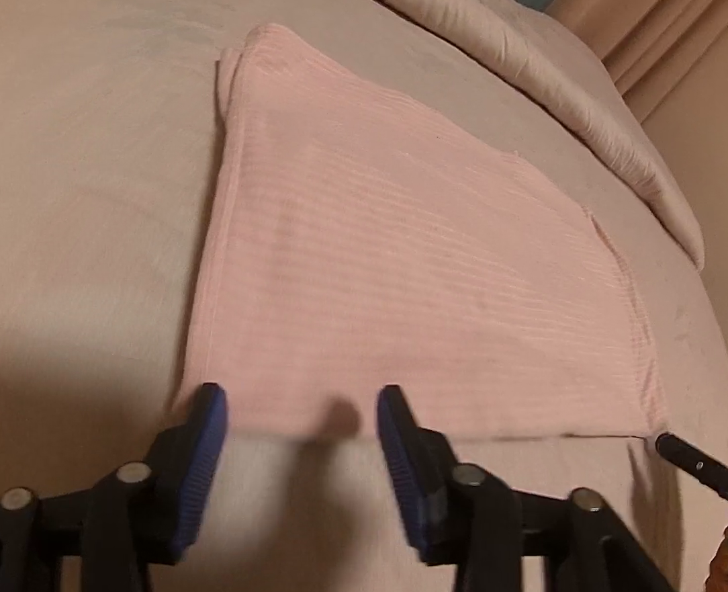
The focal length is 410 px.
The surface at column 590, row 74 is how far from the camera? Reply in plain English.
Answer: The surface at column 590, row 74 lies at roughly 882 millimetres from the camera.
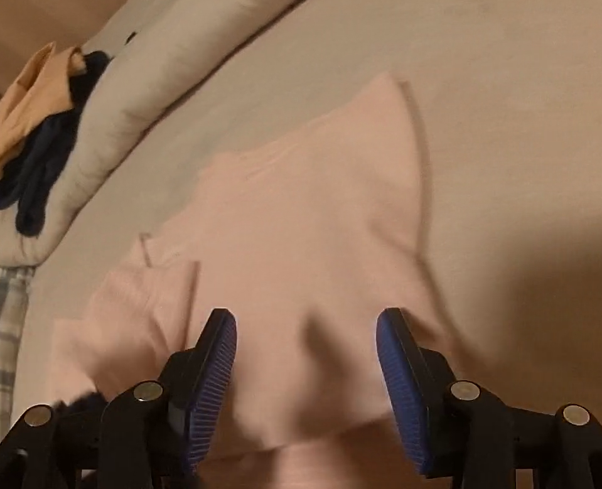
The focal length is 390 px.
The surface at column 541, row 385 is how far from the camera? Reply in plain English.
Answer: The surface at column 541, row 385 lies at roughly 92 millimetres from the camera.
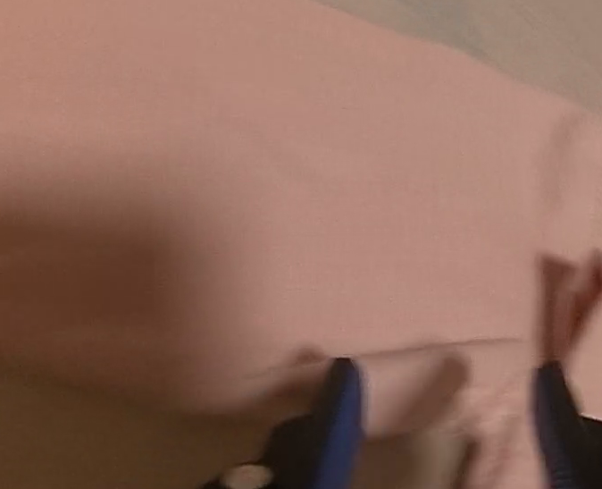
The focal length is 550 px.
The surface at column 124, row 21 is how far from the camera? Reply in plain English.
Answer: The surface at column 124, row 21 lies at roughly 165 millimetres from the camera.
